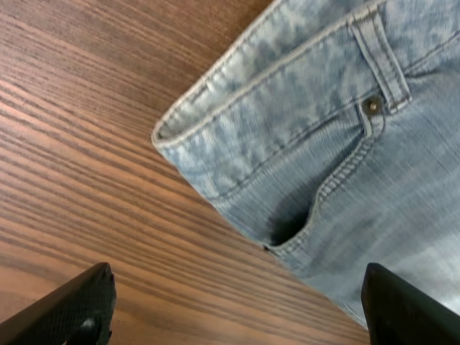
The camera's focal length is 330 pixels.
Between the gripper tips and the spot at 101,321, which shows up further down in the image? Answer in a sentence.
The spot at 101,321 is further down in the image.
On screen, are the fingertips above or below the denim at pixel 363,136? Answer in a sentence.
In the photo, the fingertips are below the denim at pixel 363,136.
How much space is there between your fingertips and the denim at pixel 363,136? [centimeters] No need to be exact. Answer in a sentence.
The separation between the fingertips and the denim at pixel 363,136 measures 11 centimeters.
